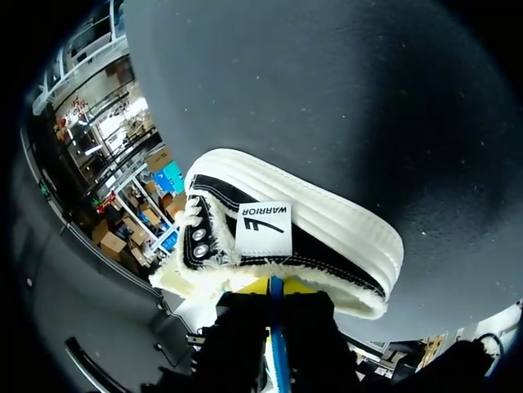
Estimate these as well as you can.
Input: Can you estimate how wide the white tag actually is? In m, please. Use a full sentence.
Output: The real-world width of the white tag is close to 0.035 m.
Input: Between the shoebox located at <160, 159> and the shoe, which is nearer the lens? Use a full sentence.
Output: Of the two, the shoe and the shoebox located at <160, 159>, the one nearest the camera is the shoe.
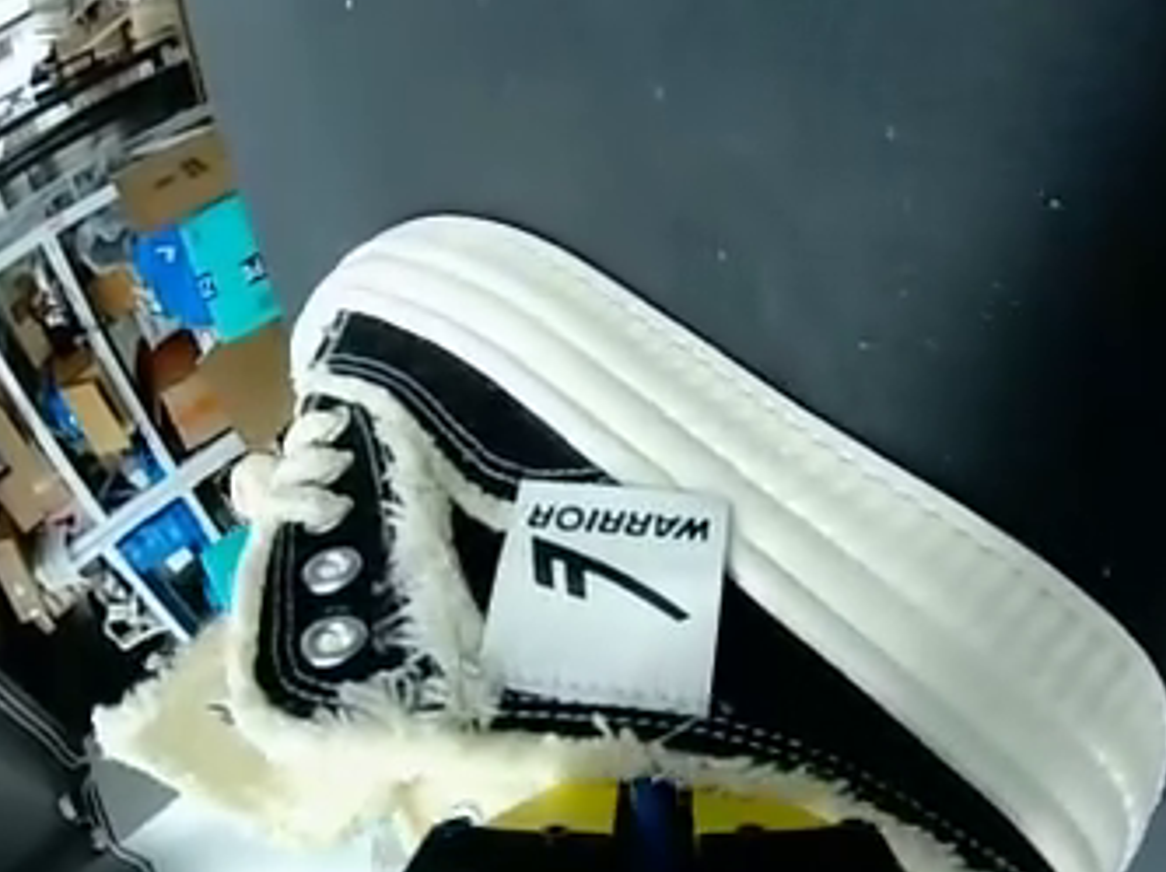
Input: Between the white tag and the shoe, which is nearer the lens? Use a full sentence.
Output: Of the two, the shoe and the white tag, the one nearest the camera is the white tag.
